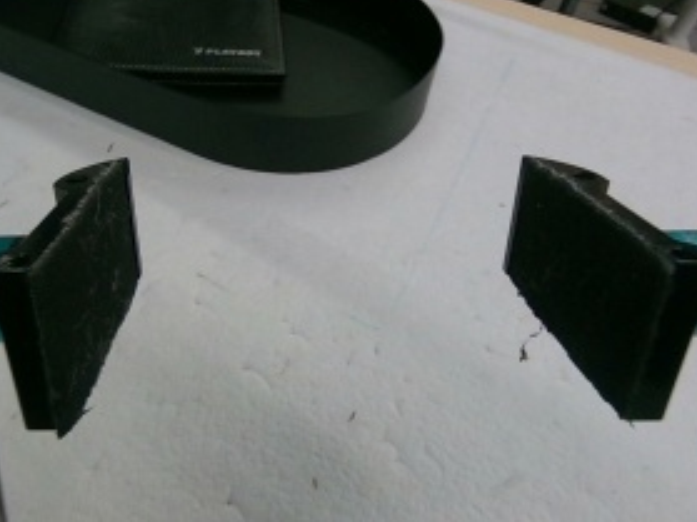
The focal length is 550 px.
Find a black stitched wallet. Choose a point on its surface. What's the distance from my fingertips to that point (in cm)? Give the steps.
Where the fingertips would meet: at (322, 253), depth ≈ 11.2 cm
Black stitched wallet: at (176, 26), depth ≈ 27.5 cm
Ahead = object depth − fingertip depth = 27.5 − 11.2 = 16.3 cm
Right of the fingertips ≈ -6.1 cm
Down from the fingertips ≈ -10.6 cm
Total distance = √(ahead² + right² + down²) = √(16.3² + (-6.1)² + (-10.6)²) = 20.4 cm
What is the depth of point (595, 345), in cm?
9.0
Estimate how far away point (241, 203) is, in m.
0.218
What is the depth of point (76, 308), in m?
0.087
